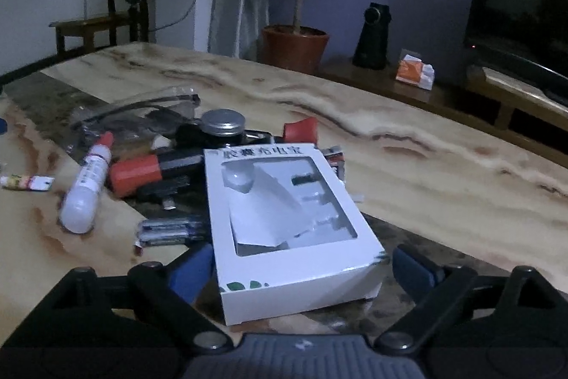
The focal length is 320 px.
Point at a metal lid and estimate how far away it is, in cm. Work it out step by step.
Pixel: (215, 121)
Endpoints: (200, 122), (245, 122)
Size in the image = 245 − 200 = 45 px
Physical size ≈ 3.8 cm
Depth = focal length × physical size ÷ size in the image = 320 × 3.8 ÷ 45 = 27.0 cm
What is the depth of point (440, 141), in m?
0.37
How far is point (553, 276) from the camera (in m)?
0.19
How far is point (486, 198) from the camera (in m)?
0.28
